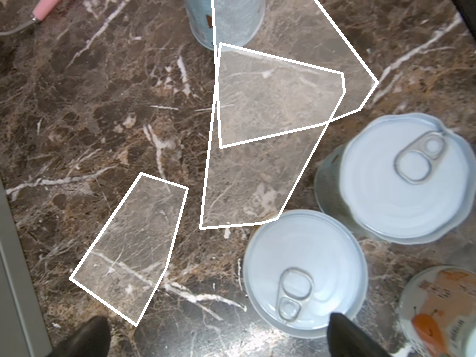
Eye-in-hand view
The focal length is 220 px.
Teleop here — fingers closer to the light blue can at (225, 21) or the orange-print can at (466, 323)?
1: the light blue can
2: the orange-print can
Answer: 2: the orange-print can
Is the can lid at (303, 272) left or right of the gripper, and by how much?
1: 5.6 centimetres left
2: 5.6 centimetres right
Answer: 2: 5.6 centimetres right
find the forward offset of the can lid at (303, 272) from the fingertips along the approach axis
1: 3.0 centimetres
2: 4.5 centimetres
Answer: 2: 4.5 centimetres
